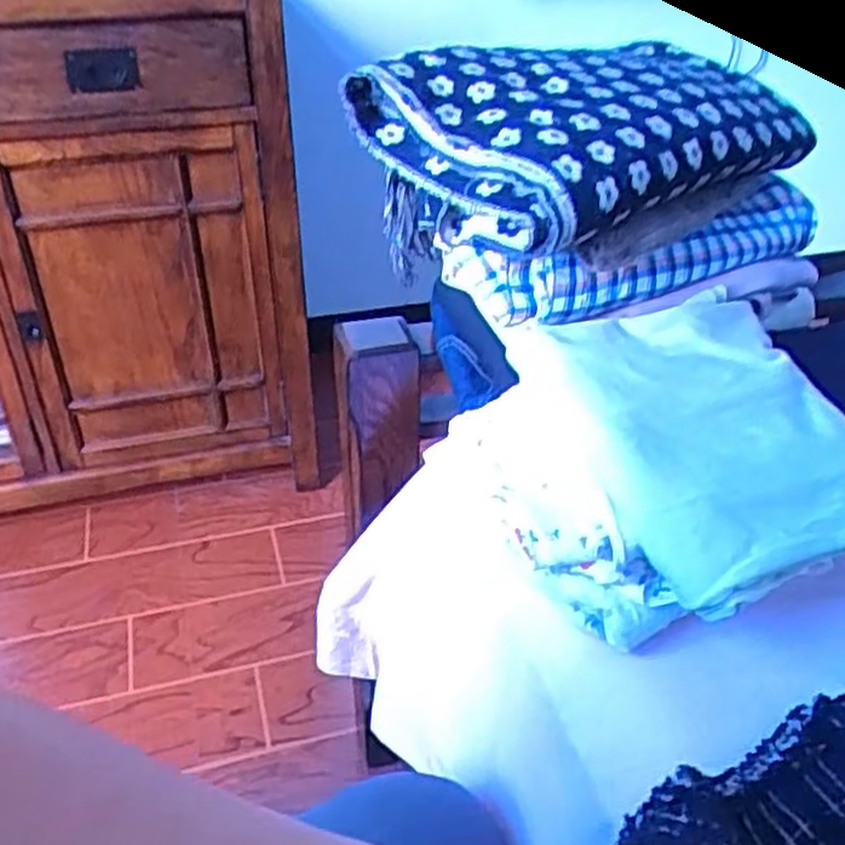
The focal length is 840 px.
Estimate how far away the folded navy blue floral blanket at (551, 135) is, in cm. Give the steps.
Edges: (370, 153), (817, 138)
True span ≈ 32.3 cm
Apparent span = √((817 - 370)² + (153 - 138)²) = 447 px
Depth = focal length · true span / apparent span = 840 · 32.3 / 447 = 60.7 cm
